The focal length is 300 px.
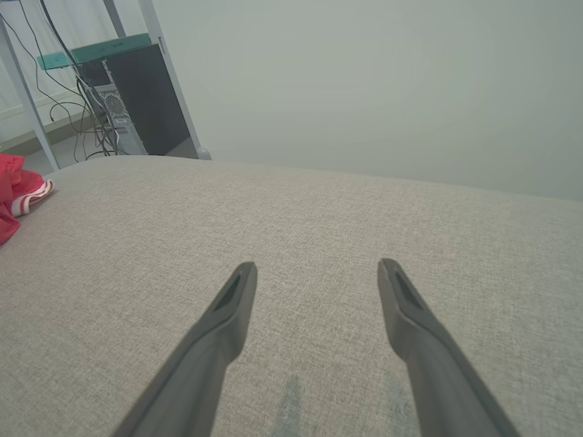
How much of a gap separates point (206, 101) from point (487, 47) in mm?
579

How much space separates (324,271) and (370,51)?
43.0cm

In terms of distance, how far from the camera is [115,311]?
0.669ft

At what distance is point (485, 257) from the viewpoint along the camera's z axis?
7.81 inches

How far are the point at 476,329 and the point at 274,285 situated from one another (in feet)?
0.40

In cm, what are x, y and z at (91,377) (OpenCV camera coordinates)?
(-10.9, 8.7, 16.8)

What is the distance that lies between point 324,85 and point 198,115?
358 millimetres

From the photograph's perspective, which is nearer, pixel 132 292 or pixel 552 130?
pixel 132 292

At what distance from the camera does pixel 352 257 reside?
214 millimetres

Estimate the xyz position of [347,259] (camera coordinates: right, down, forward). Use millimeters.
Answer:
(40, 29, 212)

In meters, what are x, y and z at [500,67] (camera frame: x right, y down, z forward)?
(0.303, -0.221, 0.409)

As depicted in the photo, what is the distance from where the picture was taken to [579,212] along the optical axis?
9.11 inches

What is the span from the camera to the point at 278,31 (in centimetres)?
53.8

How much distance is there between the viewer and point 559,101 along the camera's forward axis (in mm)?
395

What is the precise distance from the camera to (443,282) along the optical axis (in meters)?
0.18

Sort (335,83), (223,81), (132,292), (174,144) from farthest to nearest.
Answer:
(174,144), (223,81), (335,83), (132,292)

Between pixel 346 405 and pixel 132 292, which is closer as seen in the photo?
pixel 346 405

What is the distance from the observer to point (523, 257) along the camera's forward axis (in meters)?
0.19

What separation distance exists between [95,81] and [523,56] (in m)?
1.26

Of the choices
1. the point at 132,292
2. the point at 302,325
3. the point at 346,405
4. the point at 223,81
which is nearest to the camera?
the point at 346,405

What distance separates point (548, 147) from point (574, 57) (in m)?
0.13

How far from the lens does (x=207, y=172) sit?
39.7 cm

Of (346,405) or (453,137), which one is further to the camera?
(453,137)
